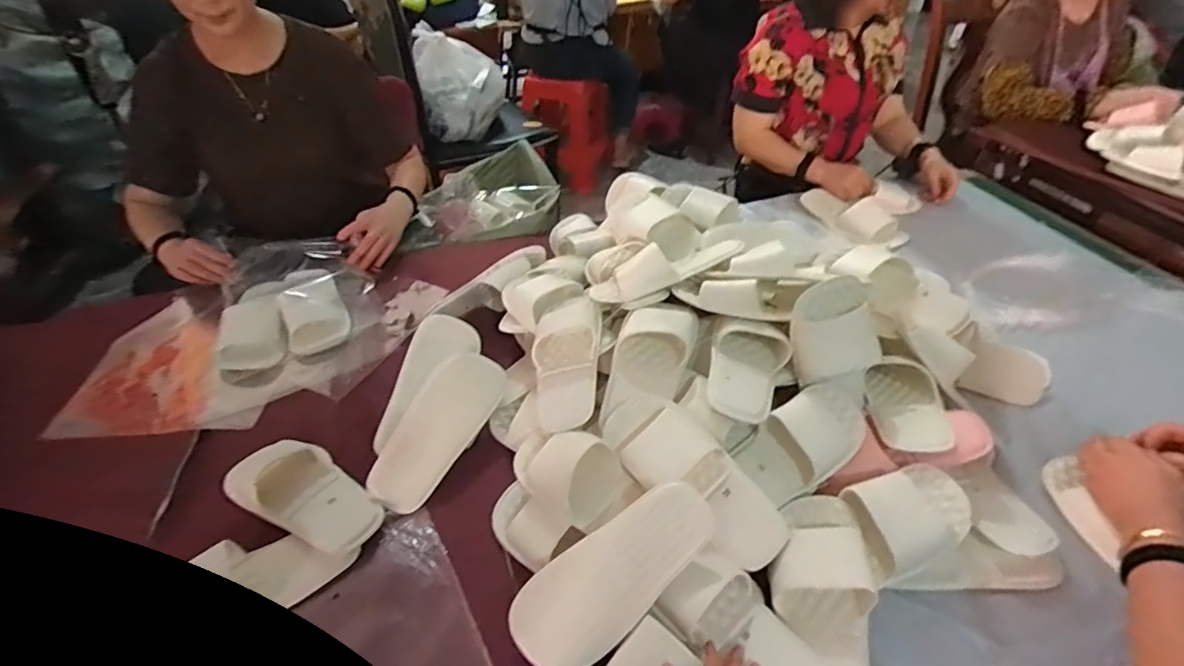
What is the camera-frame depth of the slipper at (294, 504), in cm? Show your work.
Opposite edges: (244, 458), (377, 530)
True size parallel to the image plane ≈ 19.2 cm
Size in pixels = √((377 − 244)² + (530 − 458)²) = 151 px
Focal length ≈ 570 px
Distance from the camera = focal length × true size / size in pixels = 570 × 19.2 / 151 = 72.5 cm
